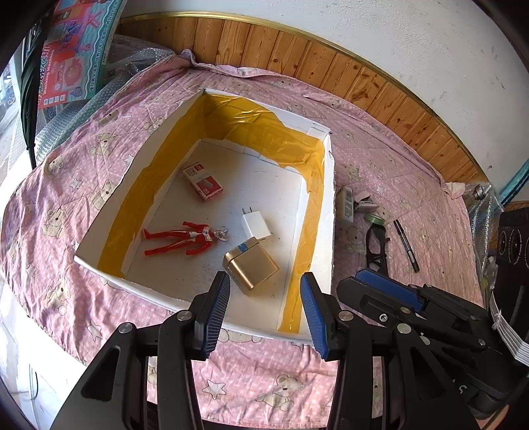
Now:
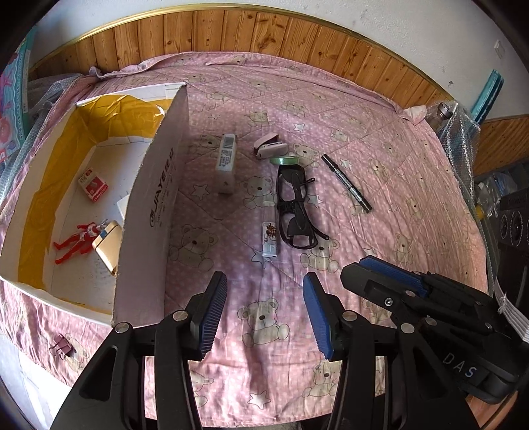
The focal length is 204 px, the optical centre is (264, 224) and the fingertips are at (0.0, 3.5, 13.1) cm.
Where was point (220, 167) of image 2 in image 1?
[345, 217]
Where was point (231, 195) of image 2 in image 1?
[337, 238]
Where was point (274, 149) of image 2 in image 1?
[368, 207]
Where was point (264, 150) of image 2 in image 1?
[362, 206]
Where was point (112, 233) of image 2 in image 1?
[253, 250]
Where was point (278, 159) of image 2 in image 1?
[372, 218]
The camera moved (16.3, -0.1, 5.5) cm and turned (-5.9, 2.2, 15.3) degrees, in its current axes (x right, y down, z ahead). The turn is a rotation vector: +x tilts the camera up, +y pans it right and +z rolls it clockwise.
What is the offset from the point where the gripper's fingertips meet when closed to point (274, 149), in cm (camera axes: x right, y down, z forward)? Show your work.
Match in image 1: (368, 207)
Lens distortion: too large to triangulate
Depth by eye ≈ 33.0 cm
Right of the camera ≈ 1.6 cm
Down from the camera ≈ -12.8 cm
From the fingertips = (right, down, depth) - fingertips = (1.6, -12.8, 33.0) - (0.0, 3.5, 13.1) = (1.6, -16.3, 19.9) cm
Between the fingers? no
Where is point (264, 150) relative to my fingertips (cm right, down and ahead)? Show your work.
Match in image 1: (362, 206)
Lens distortion: too large to triangulate
Depth by eye ≈ 32.5 cm
Right of the camera ≈ 0.0 cm
Down from the camera ≈ -12.4 cm
From the fingertips = (right, down, depth) - fingertips = (0.0, -12.4, 32.5) - (0.0, 3.5, 13.1) = (0.0, -15.9, 19.4) cm
Between the fingers? no
